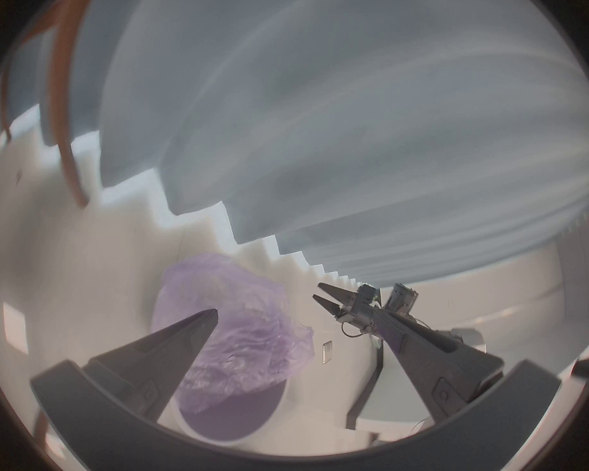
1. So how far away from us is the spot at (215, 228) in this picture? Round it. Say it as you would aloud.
Forty-nine centimetres.
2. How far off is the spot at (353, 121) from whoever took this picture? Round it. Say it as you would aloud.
Twenty-two centimetres.
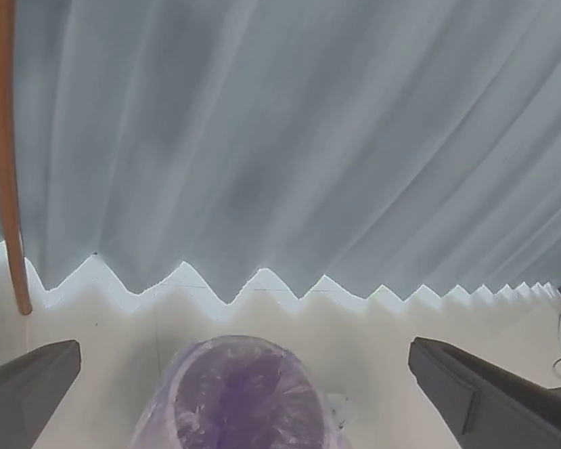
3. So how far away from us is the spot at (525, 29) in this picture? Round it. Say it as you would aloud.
Forty-eight centimetres.
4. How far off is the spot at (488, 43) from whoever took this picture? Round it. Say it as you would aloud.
Fifty centimetres.
